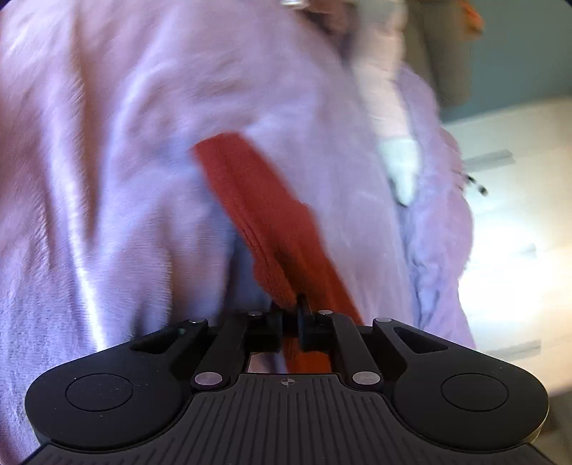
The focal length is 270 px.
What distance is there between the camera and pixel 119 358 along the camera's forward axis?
6.1 centimetres

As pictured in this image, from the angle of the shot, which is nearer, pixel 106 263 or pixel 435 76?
pixel 106 263

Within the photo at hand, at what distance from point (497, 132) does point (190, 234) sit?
247.3 centimetres

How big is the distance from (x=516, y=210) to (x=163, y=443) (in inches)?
91.82

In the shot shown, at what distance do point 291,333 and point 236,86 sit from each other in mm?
159

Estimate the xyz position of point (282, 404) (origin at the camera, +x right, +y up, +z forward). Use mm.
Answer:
(-1, -38, 52)

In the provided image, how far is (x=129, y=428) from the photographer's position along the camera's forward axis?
0.038m

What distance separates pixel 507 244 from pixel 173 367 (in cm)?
226.2

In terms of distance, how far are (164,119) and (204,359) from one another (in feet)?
0.374

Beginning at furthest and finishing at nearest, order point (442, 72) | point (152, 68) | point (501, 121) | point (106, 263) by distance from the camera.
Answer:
point (501, 121) > point (442, 72) > point (152, 68) > point (106, 263)

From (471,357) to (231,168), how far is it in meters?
0.128

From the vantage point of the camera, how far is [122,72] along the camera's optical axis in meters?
0.103

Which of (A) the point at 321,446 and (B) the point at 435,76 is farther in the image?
(B) the point at 435,76

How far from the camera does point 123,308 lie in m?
0.088

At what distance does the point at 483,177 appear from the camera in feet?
5.493

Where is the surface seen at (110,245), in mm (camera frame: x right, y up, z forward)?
(-71, -3, 91)

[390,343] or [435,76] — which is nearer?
[390,343]

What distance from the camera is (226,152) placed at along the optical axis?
0.426ft

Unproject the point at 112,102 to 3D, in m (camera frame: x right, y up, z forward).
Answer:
(-0.087, 0.067, 0.099)

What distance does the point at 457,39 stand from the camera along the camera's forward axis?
800 millimetres

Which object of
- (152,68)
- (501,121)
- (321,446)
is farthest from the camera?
(501,121)

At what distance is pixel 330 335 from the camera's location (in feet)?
0.313

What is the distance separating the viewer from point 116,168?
0.323 feet
